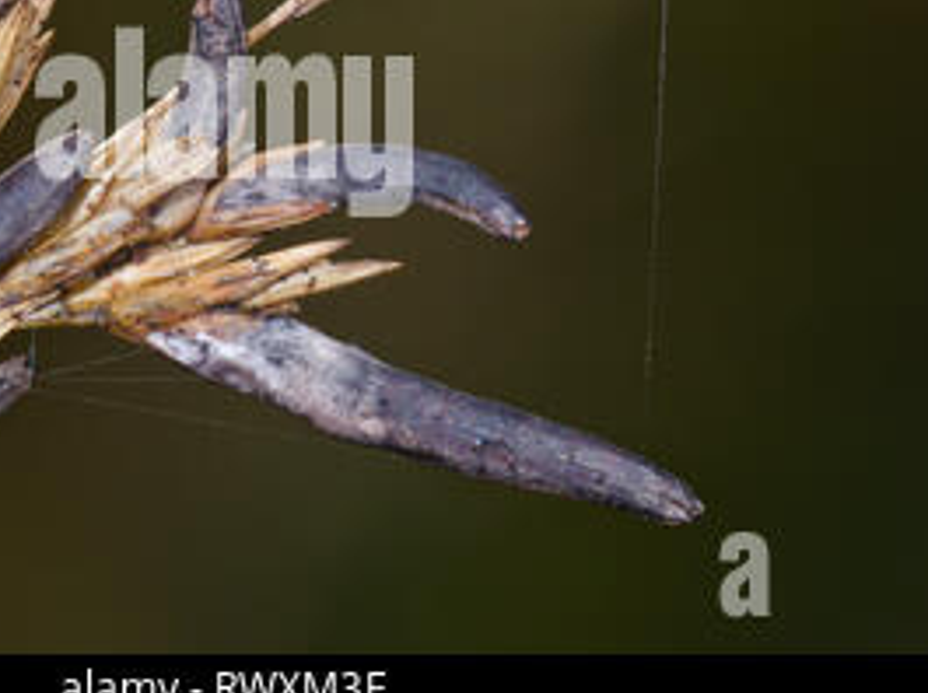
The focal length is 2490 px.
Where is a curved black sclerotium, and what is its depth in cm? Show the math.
Position in the image: (414, 411)
Edges: (148, 334), (702, 509)
Apparent size = √((702 - 148)² + (509 - 334)²) = 581 px
Actual size ≈ 1.2 cm
Distance = focal length × actual size / apparent size = 2490 × 1.2 / 581 = 5.1 cm
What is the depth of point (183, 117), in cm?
5.4
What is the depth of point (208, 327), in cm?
5.4
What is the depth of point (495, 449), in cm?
5.1
